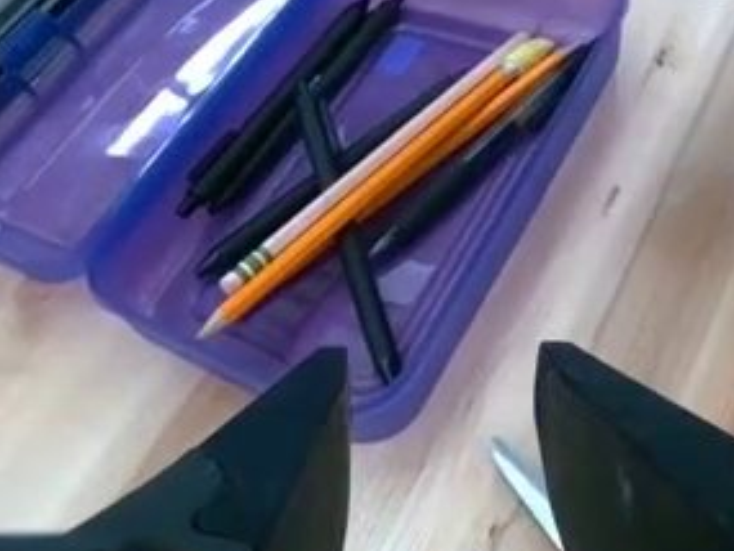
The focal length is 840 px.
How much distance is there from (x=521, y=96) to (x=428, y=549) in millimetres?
186

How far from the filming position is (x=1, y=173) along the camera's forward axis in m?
0.398

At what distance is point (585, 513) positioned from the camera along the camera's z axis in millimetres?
89

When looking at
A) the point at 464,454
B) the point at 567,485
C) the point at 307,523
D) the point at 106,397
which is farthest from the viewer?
the point at 106,397

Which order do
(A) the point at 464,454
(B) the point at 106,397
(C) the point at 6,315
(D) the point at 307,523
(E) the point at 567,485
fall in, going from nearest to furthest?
(D) the point at 307,523, (E) the point at 567,485, (A) the point at 464,454, (B) the point at 106,397, (C) the point at 6,315

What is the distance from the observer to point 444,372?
29.4 centimetres

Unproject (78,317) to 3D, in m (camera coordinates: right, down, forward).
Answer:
(-0.118, 0.017, 0.344)

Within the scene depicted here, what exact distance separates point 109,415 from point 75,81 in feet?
0.640

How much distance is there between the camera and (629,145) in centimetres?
32.8

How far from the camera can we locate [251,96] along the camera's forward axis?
36.3cm

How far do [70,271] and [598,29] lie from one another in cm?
23.8

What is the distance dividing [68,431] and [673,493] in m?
0.285

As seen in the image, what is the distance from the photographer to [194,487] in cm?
6.9

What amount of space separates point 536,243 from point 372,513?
116 millimetres

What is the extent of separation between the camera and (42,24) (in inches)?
16.87

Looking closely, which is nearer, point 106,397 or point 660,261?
point 660,261

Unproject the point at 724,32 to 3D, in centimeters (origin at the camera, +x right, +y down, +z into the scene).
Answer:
(15.2, -10.4, 34.8)

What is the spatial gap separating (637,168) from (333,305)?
12.9 centimetres

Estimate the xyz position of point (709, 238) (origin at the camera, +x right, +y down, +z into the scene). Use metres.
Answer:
(0.123, -0.014, 0.298)

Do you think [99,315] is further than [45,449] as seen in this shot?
Yes

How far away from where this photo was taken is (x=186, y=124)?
34.1cm

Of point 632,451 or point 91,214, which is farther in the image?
point 91,214

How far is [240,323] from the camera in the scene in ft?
1.050
